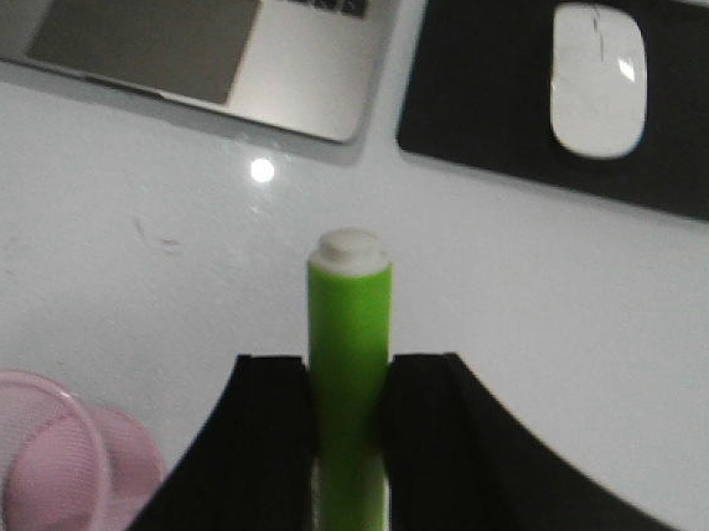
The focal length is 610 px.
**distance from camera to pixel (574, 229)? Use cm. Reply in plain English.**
The camera is 37.5 cm from pixel (574, 229).

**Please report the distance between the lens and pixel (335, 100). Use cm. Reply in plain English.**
Maybe 38.8 cm.

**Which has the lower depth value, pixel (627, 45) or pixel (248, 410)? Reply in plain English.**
Pixel (248, 410) is closest.

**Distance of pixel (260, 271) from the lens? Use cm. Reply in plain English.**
I'd say 35.8 cm.

